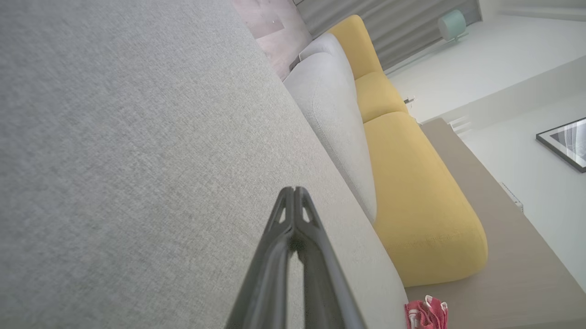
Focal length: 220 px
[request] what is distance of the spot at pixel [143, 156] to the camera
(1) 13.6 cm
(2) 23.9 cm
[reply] (1)
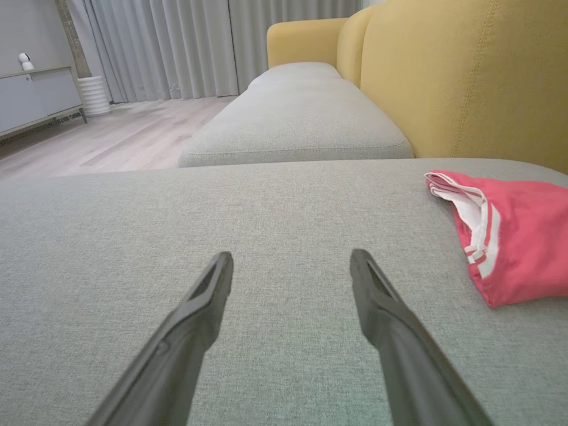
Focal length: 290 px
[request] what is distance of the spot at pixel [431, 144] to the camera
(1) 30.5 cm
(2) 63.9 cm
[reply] (2)
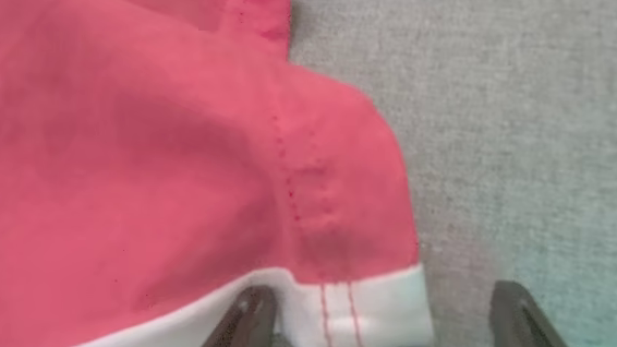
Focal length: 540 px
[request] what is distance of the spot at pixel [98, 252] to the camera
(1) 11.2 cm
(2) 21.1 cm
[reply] (1)
